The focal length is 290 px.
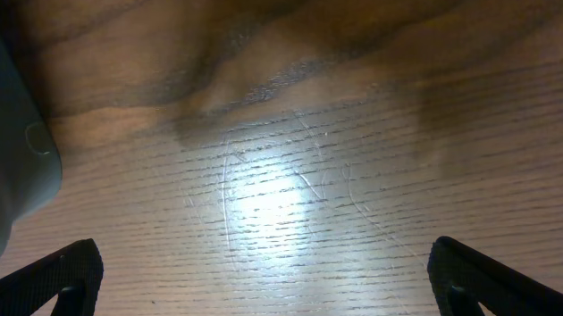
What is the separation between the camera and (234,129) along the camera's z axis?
12.6 cm

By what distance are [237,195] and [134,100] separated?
6.4 centimetres

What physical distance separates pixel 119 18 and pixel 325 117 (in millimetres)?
92

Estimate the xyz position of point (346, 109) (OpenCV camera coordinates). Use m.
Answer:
(0.026, -0.019, 0.115)

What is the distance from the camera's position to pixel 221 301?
0.171 meters

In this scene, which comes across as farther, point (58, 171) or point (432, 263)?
point (58, 171)

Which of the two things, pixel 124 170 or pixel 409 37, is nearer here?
pixel 409 37

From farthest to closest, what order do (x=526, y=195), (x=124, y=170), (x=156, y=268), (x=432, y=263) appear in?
(x=156, y=268)
(x=124, y=170)
(x=526, y=195)
(x=432, y=263)

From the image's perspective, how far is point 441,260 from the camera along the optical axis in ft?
0.275

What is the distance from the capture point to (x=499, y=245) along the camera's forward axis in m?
0.128

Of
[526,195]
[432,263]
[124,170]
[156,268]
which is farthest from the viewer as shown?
[156,268]

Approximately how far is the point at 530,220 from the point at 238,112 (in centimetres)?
13.0

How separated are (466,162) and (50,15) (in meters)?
0.181

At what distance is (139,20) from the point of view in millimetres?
114

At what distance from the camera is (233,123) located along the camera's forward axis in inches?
4.92

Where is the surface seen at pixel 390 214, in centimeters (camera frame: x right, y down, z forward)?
(4.9, 2.5, 13.0)

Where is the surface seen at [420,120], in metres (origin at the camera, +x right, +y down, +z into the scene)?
(0.054, -0.015, 0.112)

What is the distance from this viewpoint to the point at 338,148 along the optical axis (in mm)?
122

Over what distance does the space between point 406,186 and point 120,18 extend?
13.7 cm

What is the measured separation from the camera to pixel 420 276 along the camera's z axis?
14.1cm

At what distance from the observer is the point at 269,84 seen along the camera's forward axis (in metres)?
0.116

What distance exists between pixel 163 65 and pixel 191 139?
33 millimetres
